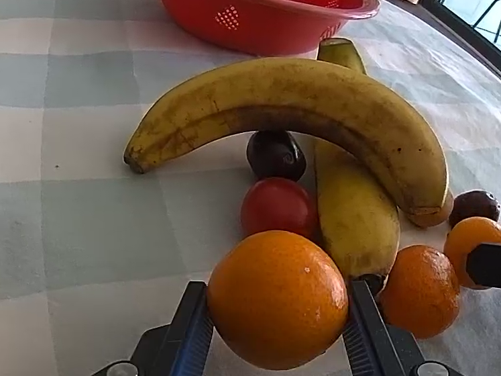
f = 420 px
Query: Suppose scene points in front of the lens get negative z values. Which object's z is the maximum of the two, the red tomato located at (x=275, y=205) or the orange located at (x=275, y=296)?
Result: the orange
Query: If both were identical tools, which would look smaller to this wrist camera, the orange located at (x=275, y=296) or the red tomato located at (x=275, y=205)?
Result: the red tomato
